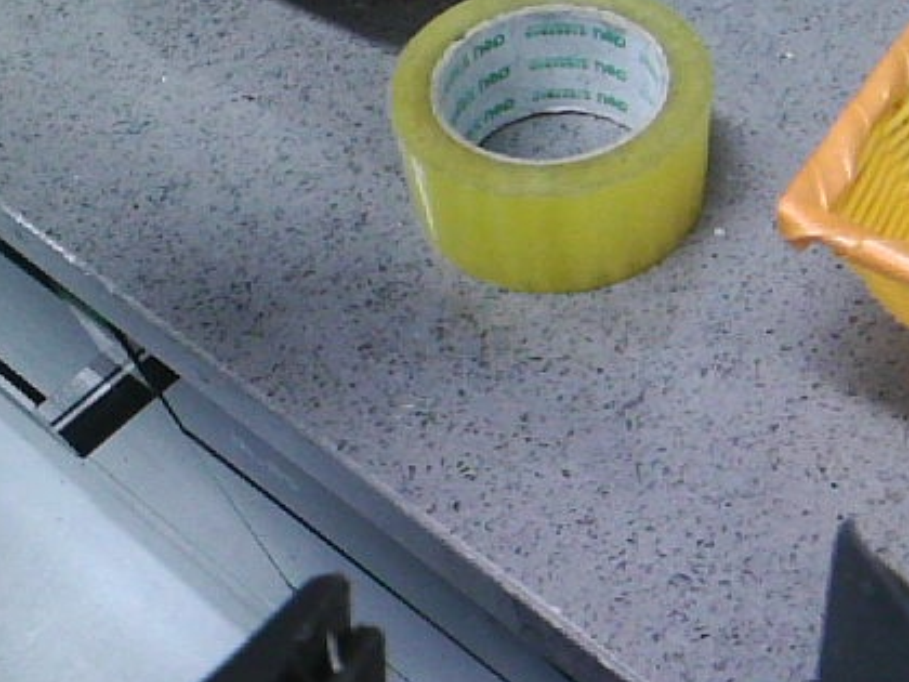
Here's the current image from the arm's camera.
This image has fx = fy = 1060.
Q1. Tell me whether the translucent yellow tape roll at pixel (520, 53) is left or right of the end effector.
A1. Left.

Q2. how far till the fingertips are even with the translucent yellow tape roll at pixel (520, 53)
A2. Approximately 314 mm.

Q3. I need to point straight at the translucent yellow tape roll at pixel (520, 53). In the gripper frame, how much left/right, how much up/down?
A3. Left by 25 mm, up by 36 mm.

